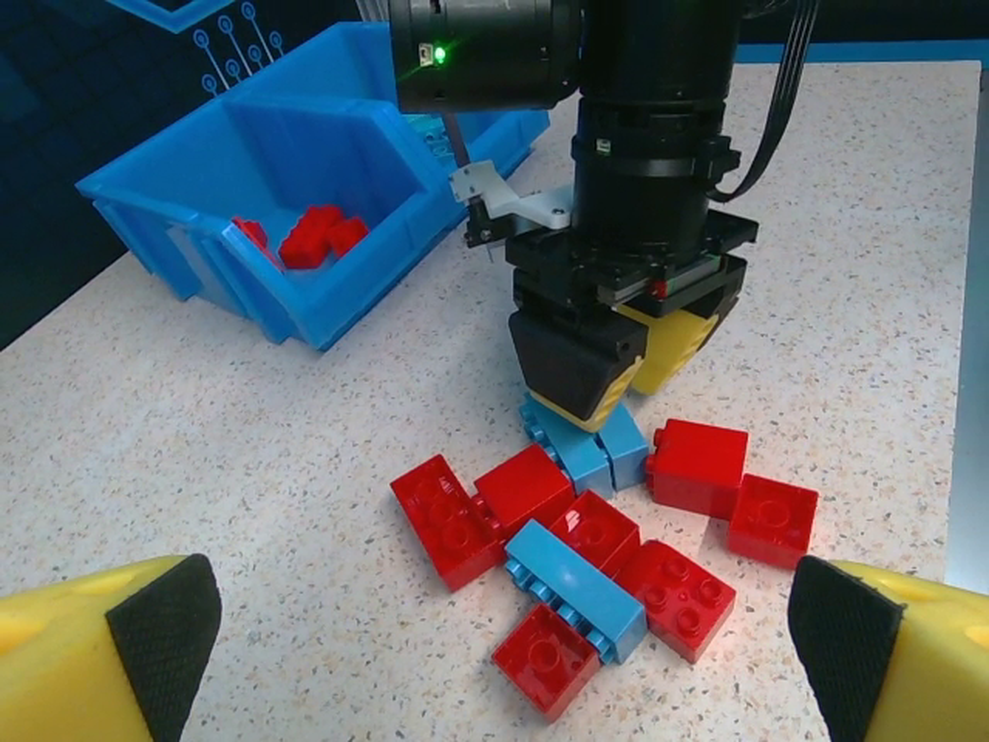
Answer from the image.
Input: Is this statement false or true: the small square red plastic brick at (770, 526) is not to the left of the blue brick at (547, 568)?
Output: True.
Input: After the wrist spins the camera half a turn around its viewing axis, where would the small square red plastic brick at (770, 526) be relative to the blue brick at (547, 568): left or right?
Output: Left.
